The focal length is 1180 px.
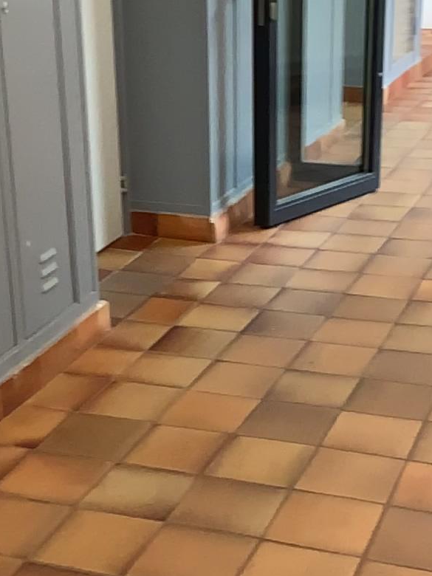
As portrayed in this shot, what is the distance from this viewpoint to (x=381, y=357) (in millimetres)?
3827

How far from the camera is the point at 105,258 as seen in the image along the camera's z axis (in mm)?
4847

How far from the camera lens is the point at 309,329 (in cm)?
407

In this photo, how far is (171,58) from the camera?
4.94 m

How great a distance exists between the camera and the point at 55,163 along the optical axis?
3.69 meters

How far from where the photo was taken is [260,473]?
10.2ft

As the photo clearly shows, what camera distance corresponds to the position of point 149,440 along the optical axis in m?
3.30

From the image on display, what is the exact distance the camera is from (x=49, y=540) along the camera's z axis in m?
2.82
